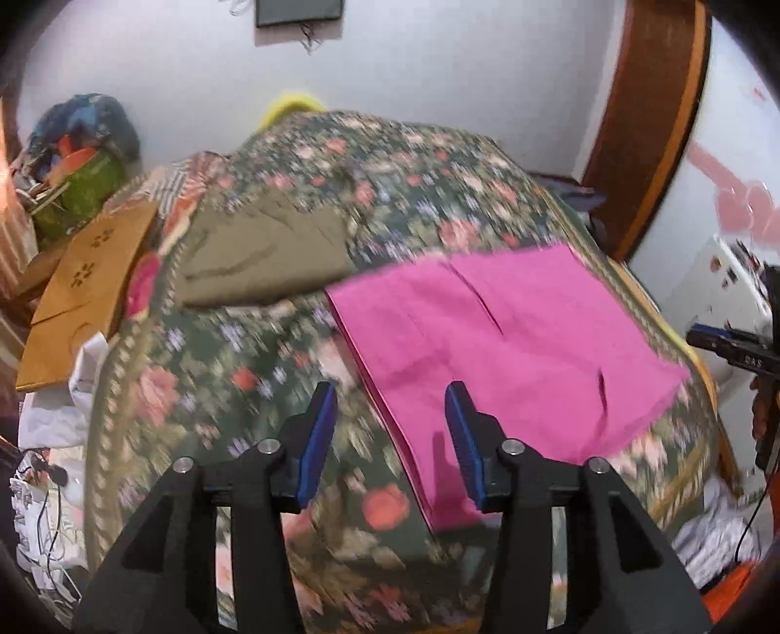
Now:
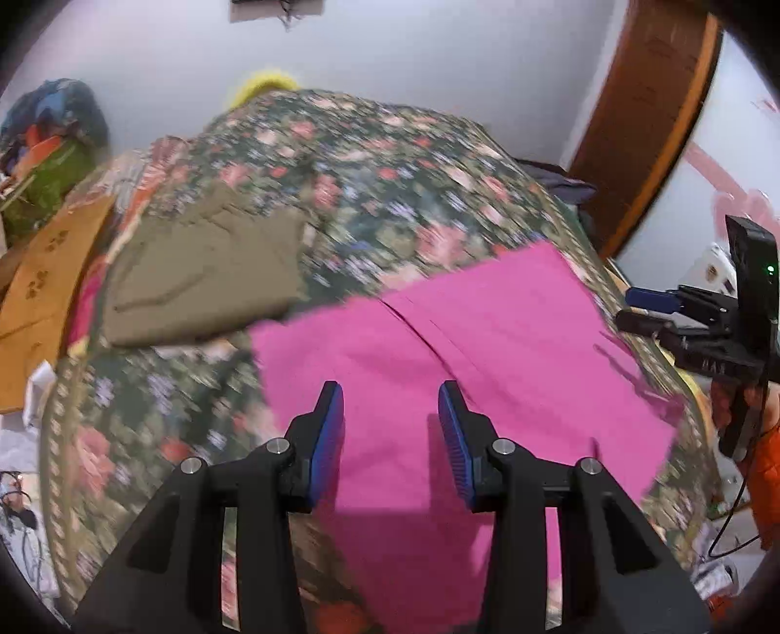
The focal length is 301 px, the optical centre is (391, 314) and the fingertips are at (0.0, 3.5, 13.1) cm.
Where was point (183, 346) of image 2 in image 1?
[248, 307]
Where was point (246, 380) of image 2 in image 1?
[308, 329]
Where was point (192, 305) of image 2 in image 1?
[256, 275]
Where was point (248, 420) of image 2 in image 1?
[310, 354]
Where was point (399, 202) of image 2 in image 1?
[425, 202]
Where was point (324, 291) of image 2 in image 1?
[369, 265]
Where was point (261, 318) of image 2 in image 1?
[317, 284]
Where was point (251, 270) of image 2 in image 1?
[308, 249]
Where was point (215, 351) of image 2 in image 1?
[278, 309]
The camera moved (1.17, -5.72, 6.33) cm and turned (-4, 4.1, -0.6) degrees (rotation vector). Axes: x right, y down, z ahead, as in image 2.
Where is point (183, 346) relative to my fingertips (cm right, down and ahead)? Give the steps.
In image 1: (248, 307)
Lens distortion: too large to triangulate
Depth by eye ≈ 21.7 cm
Right of the camera ≈ -18.3 cm
Down from the camera ≈ 2.9 cm
From the fingertips = (right, down, depth) - fingertips = (-18.3, 2.9, 21.7) - (0.0, 3.5, 13.1) = (-18.3, -0.6, 8.6) cm
Would the fingertips close on that exact spot? no
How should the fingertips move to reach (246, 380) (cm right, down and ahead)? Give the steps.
In image 1: (308, 329)
Lens distortion: too large to triangulate
Depth by eye ≈ 21.1 cm
Right of the camera ≈ -11.3 cm
Down from the camera ≈ 5.2 cm
From the fingertips = (right, down, depth) - fingertips = (-11.3, 5.2, 21.1) - (0.0, 3.5, 13.1) = (-11.3, 1.7, 8.0) cm
Would the fingertips close on that exact spot? no
